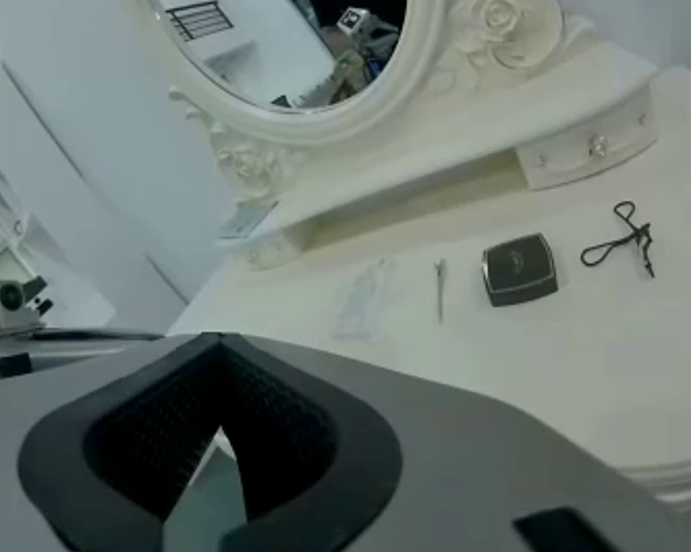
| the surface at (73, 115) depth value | 64.1 cm. |
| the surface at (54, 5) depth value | 36.7 cm. |
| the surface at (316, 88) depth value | 47.6 cm. |
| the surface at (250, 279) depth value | 64.6 cm. |
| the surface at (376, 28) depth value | 38.4 cm. |
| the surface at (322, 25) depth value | 39.8 cm. |
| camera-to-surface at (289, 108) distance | 51.2 cm. |
